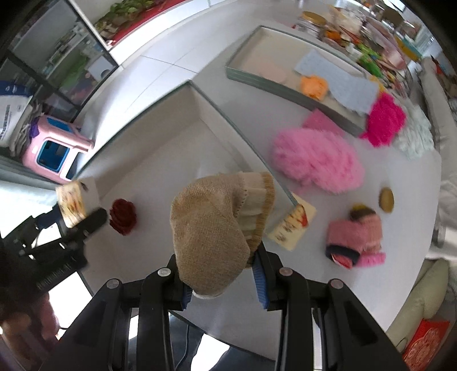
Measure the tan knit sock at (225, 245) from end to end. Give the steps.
Real size ≈ 5.9 cm
Edge pixels: (219, 173), (229, 285)
Size in the image = √((229 - 219)² + (285 - 173)²) = 112 px
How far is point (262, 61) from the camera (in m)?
0.292
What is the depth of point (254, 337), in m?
0.236
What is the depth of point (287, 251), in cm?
25.4
